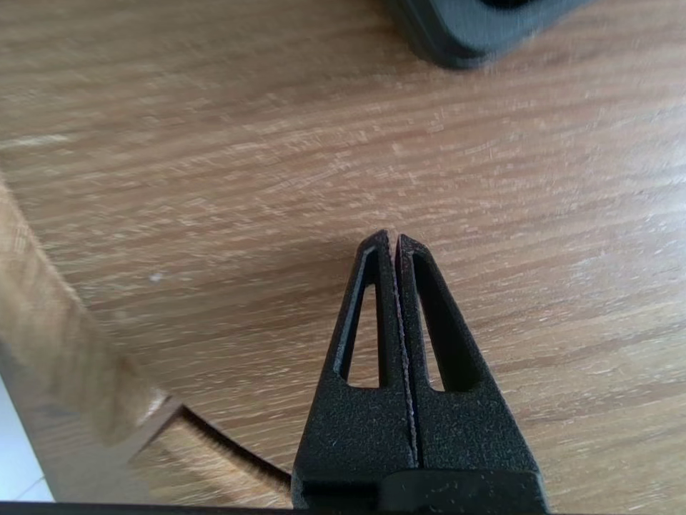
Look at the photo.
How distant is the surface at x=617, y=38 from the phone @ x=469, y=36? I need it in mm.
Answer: 63 mm
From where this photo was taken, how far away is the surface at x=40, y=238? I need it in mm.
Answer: 133 mm
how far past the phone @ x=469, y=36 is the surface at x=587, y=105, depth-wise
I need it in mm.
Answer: 26 mm
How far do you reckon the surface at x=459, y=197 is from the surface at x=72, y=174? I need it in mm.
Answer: 114 mm
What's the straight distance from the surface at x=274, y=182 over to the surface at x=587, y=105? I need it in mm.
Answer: 101 mm
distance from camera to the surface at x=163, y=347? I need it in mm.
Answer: 136 mm
